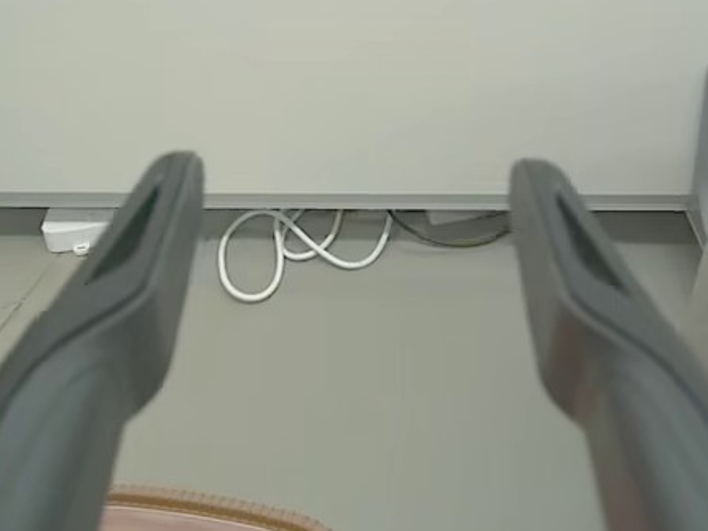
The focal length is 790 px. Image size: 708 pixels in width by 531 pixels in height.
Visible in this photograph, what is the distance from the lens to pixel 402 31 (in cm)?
72.2

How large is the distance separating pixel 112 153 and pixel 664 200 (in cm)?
60.3

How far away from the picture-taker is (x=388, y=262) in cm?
89.2

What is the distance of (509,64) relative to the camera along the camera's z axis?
2.394 feet

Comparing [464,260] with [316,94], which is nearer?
[316,94]

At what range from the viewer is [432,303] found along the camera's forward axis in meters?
0.834

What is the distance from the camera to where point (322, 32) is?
0.735 metres

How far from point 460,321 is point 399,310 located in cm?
6.4

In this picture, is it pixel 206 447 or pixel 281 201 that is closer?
pixel 206 447

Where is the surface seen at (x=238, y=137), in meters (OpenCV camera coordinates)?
(-0.126, -0.138, 0.831)

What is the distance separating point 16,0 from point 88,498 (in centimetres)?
80.6

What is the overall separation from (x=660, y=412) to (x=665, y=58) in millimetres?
718

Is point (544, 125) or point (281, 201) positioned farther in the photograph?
point (281, 201)

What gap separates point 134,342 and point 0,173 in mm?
923

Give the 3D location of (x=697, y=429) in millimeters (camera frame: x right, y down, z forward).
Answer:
(30, 14, 71)

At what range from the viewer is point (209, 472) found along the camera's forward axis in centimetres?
70.6

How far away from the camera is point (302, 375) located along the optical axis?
776 mm

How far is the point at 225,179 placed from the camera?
865 mm

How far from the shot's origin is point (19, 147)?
2.892 feet

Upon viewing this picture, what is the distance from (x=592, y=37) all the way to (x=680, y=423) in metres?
0.696

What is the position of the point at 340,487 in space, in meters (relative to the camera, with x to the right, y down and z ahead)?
(-0.012, 0.181, 0.682)
